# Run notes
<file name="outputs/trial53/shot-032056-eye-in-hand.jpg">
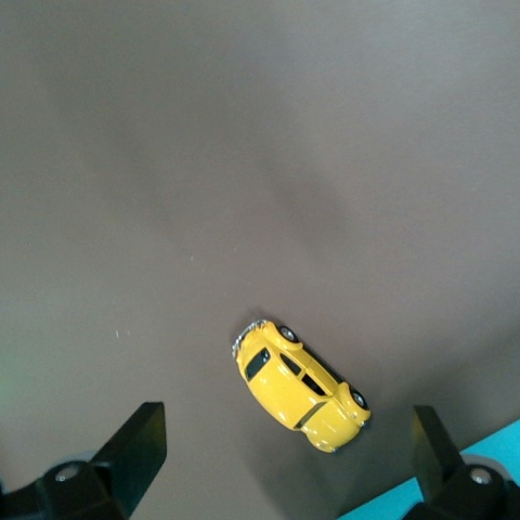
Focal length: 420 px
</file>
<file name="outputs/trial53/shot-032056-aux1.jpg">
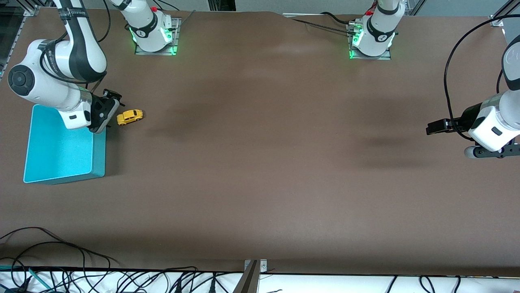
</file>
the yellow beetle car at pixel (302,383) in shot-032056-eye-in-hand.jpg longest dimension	4.3 inches
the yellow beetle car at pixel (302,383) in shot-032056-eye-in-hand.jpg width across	2.0 inches
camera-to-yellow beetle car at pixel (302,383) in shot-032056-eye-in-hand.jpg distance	11.0 inches
